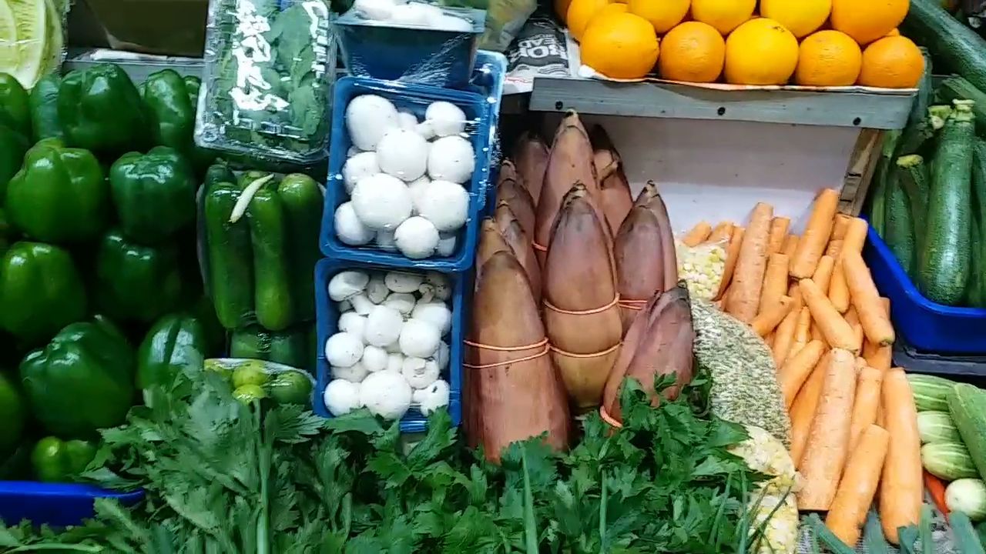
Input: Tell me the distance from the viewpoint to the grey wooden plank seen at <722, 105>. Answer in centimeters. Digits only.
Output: 100.4
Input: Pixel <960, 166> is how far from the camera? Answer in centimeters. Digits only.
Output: 102.8
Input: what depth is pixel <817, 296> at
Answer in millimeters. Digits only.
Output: 1066
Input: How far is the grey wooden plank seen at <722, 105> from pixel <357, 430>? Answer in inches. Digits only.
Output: 19.0
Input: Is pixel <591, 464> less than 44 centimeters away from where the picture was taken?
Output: no
